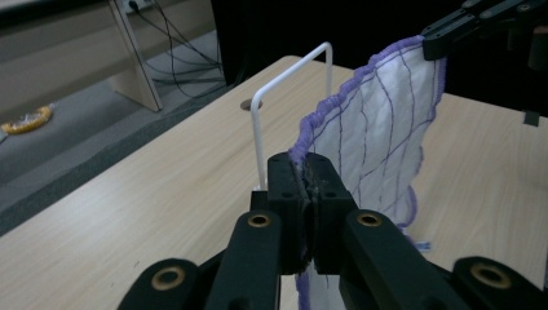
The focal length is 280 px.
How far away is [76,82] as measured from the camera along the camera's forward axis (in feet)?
4.514

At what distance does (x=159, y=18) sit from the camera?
61.52 inches

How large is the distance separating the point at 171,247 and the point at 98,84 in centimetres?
224.2

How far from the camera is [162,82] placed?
2073 millimetres

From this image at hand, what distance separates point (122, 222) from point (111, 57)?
4.499 ft

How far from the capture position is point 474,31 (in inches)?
9.14

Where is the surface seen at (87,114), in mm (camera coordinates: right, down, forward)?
(-1228, -269, 1830)

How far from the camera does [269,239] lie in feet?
0.211

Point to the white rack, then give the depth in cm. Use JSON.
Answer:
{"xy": [292, 70], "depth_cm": 30.4}

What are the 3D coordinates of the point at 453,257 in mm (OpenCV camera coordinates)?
(214, 123, 333)

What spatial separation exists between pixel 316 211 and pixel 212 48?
2458 mm

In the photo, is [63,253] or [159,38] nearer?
[63,253]

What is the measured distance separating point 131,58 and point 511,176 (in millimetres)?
1701

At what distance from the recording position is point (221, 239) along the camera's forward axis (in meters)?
0.374

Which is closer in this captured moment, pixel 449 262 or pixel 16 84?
pixel 449 262

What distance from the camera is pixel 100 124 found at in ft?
5.662

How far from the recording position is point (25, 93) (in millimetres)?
1233

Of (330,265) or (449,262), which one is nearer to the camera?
(330,265)

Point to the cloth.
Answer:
(380, 129)
